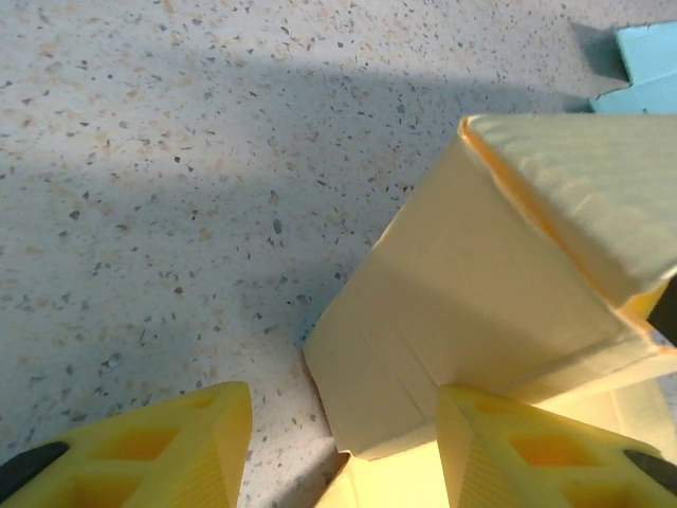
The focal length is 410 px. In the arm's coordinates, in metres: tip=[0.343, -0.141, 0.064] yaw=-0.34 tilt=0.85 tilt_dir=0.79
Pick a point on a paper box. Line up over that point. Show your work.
Paper box: at (509, 283)
Where the gripper would land: (276, 393)
Error right in the picture ≈ 0.012 m
Error up in the picture ≈ 0.022 m
Picture right, in the arm's axes = (cos(yaw), sin(yaw)) = (cos(-0.34), sin(-0.34)) = (0.943, -0.333)
Picture up, in the arm's axes = (-sin(yaw), cos(yaw)) = (0.333, 0.943)
Move = error right × picture right + error up × picture up = 0.012 × (0.943, -0.333) + 0.022 × (0.333, 0.943) = (0.019, 0.017) m
Target = tip + move = (0.343, -0.141) + (0.019, 0.017) = (0.362, -0.124) m
Length of the move = √(0.019² + 0.017²) = 0.025 m
Lined up before the move (within 0.02 m)? 0.025 ≥ 0.02, so no
